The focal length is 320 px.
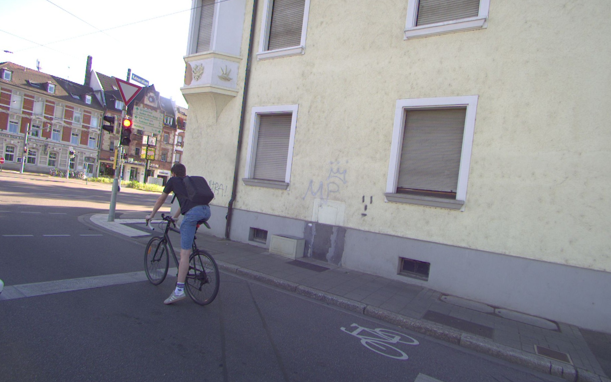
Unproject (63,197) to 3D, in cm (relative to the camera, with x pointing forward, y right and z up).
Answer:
(1589, -1178, -30)

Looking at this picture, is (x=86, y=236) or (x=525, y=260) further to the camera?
(x=86, y=236)

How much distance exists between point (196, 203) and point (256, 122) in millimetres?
5189

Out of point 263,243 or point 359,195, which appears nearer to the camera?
point 359,195

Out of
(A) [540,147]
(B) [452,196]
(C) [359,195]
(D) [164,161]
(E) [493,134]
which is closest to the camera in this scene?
(A) [540,147]

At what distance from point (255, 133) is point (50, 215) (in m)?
6.86

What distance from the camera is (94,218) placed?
415 inches

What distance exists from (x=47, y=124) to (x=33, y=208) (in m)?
48.8

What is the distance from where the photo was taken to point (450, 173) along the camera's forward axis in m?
6.35

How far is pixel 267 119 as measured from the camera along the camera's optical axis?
8.89 m

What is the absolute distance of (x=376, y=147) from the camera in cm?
703

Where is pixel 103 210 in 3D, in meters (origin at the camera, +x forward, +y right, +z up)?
(13.22, -8.20, -0.75)

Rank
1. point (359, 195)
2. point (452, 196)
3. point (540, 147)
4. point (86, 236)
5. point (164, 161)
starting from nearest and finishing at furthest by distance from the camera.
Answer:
point (540, 147), point (452, 196), point (359, 195), point (86, 236), point (164, 161)

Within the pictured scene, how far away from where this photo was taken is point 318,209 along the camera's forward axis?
7.69 meters

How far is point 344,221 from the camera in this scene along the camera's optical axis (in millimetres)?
7290

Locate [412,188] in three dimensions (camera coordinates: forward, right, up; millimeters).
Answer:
(6725, 2221, 56)

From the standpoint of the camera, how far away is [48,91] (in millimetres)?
48726

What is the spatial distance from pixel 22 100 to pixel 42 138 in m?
5.22

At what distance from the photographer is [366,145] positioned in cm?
715

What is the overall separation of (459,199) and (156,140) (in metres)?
33.9

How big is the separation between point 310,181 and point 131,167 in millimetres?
60368

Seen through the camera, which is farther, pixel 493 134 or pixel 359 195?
pixel 359 195

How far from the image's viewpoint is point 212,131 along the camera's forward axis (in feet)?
32.1
